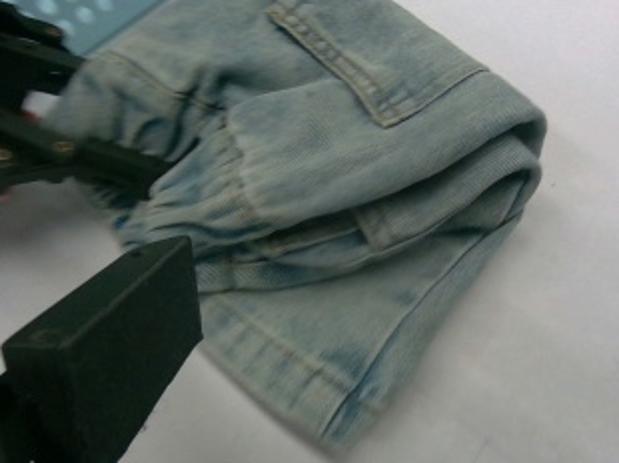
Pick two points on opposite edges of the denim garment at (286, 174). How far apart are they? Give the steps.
Physical size ≈ 17.1 cm
Edges: (111, 50), (456, 295)
Apparent size = √((456 - 111)² + (295 - 50)²) = 423 px
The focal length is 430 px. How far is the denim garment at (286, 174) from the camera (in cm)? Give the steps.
Distance = focal length × physical size / apparent size = 430 × 17.1 / 423 = 17.4 cm
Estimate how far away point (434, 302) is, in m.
0.159
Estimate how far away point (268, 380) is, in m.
0.153
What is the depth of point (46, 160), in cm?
16.9
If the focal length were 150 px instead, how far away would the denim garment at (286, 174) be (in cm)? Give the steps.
Distance = focal length × physical size / apparent size = 150 × 17.1 / 423 = 6.1 cm
